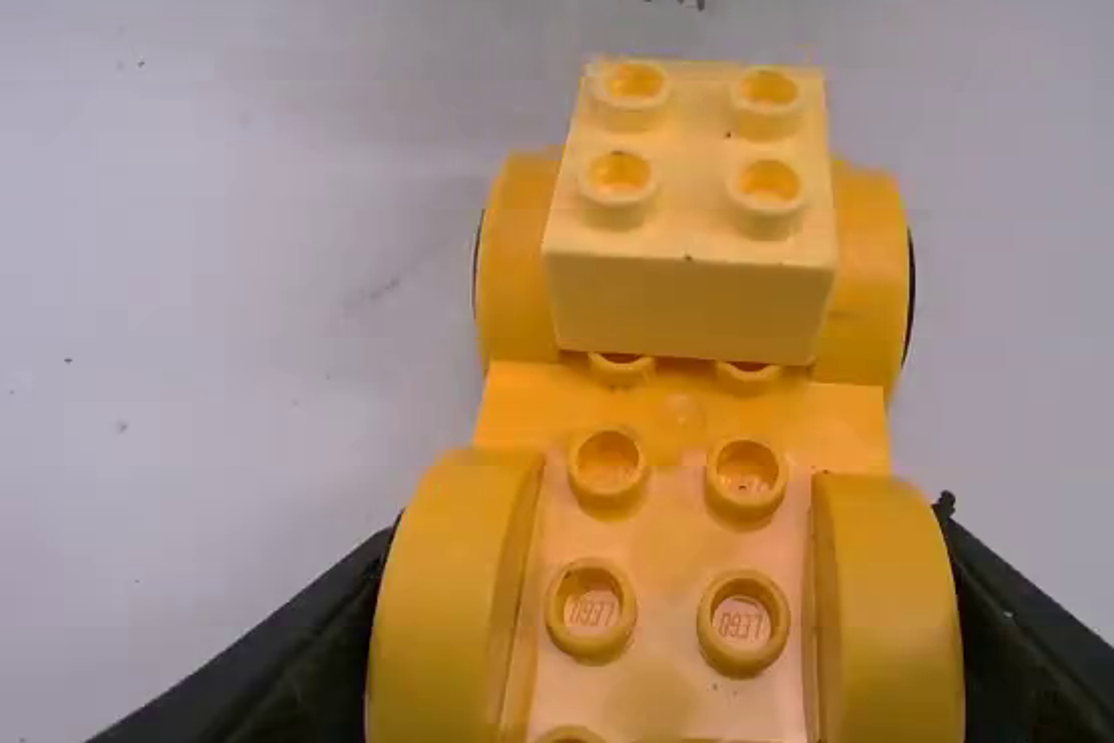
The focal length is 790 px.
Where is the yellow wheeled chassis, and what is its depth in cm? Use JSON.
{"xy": [462, 613], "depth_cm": 7.3}
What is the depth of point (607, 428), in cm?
9.1
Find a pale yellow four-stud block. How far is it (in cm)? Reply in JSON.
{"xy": [691, 310], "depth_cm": 9.0}
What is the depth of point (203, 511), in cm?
11.2
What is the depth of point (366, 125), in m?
0.158
